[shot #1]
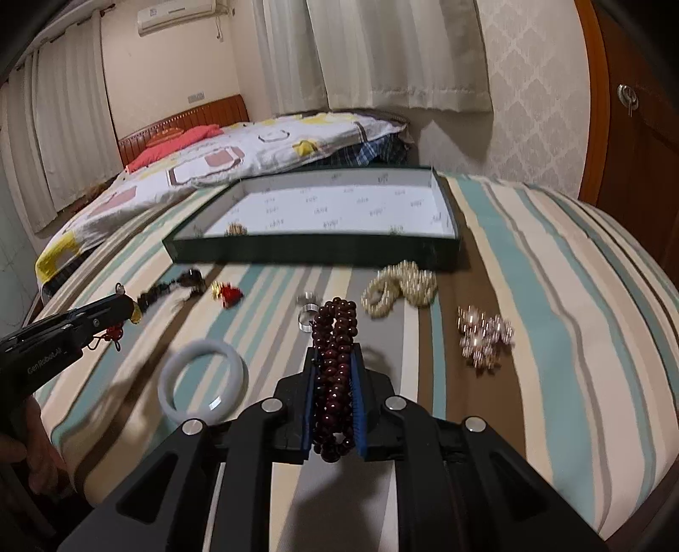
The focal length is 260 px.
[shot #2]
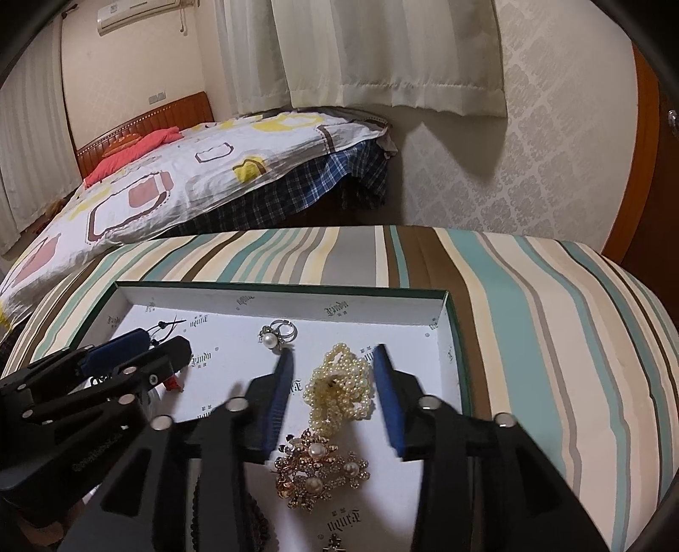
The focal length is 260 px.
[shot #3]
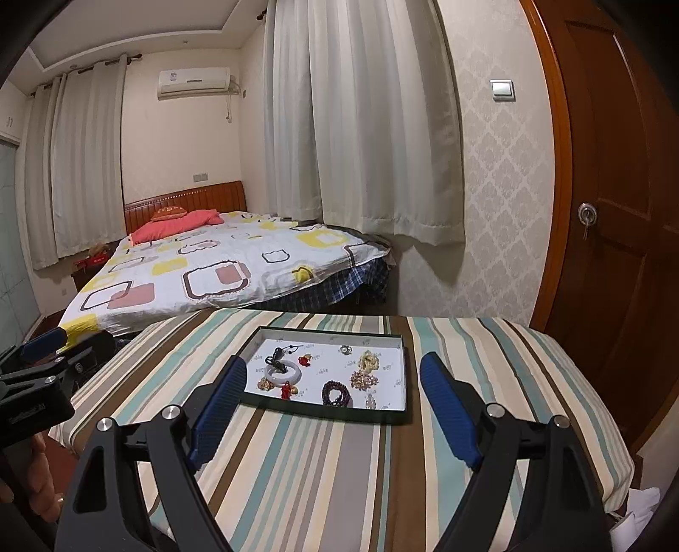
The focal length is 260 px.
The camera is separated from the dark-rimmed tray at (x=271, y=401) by 39.1 cm.
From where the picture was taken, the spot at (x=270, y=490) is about 26.3 cm away.
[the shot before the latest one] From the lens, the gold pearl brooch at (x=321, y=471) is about 11.2 cm away.
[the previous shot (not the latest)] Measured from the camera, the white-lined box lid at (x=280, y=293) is 18.5 cm away.
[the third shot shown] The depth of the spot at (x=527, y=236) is 68.4 cm.
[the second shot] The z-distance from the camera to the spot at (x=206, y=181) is 53.8 cm.
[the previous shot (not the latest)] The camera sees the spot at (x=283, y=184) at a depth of 64.7 cm.
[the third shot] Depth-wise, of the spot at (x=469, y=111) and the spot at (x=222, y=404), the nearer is the spot at (x=222, y=404).
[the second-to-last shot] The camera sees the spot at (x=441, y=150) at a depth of 61.7 cm.
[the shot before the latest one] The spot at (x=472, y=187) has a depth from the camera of 60.8 cm.
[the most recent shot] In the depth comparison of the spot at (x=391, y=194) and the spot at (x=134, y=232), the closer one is the spot at (x=391, y=194).
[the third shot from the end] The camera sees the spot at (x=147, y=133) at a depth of 171.7 cm.
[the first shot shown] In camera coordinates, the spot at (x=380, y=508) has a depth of 9.0 cm.
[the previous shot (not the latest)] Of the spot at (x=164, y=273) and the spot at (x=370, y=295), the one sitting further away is the spot at (x=164, y=273).
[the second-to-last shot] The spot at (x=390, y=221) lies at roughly 96.1 cm from the camera.
